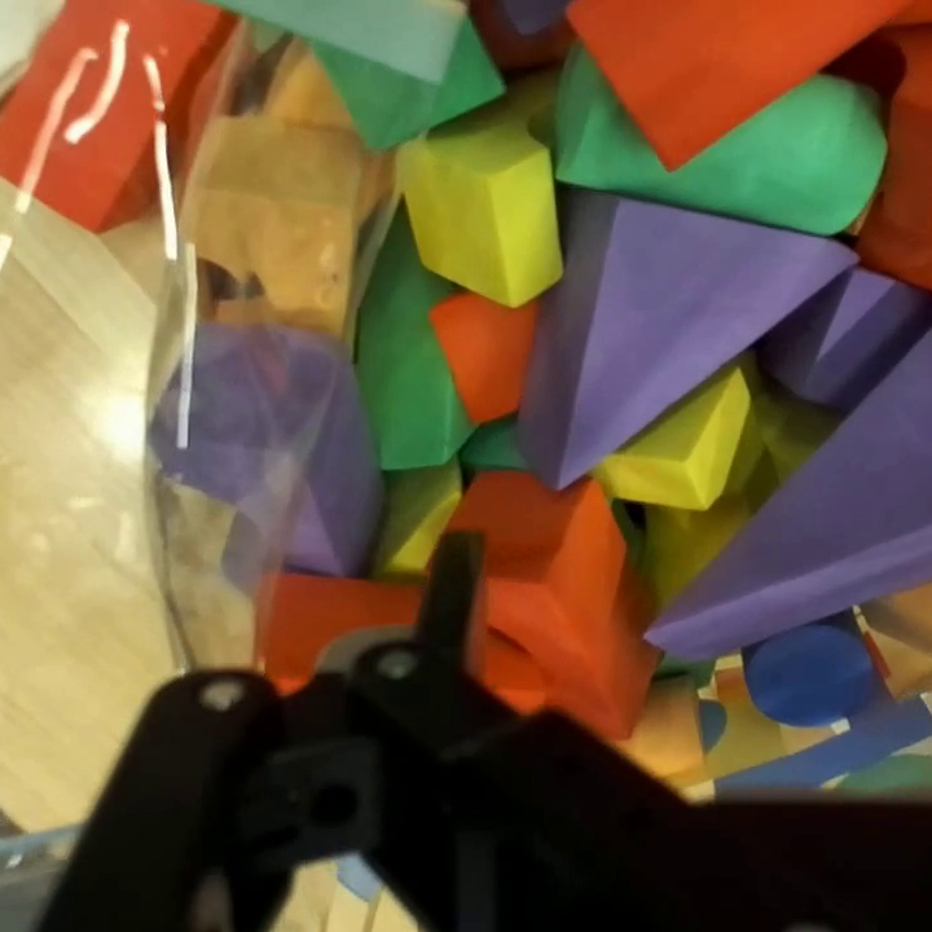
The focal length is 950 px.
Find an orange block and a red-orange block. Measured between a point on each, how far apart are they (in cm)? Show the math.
Orange block: pixel (486, 332), depth ≈ 25.6 cm
Red-orange block: pixel (566, 603), depth ≈ 23.9 cm
Offset across the image ≈ 7.4 cm
Depth offset = 25.6 − 23.9 = 1.7 cm
Total distance = √(offset across the image² + depth offset²) = √(7.4² + 1.7²) = 7.6 cm
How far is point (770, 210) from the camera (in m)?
0.230
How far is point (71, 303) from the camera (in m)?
0.322
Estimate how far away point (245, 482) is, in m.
0.200
